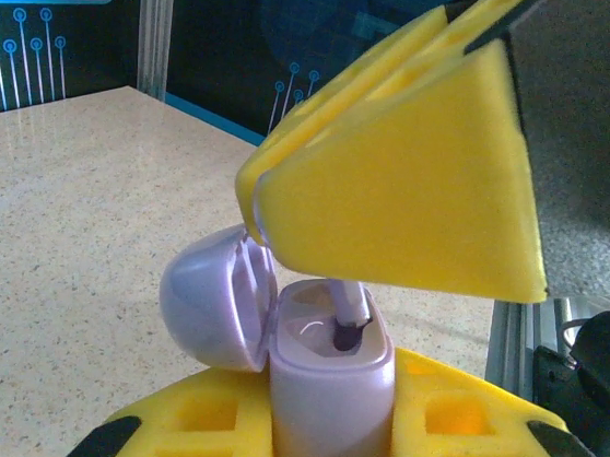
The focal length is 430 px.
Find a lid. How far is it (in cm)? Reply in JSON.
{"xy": [220, 283], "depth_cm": 6.0}
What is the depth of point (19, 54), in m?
0.578
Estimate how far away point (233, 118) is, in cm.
78.5
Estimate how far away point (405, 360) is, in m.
0.077
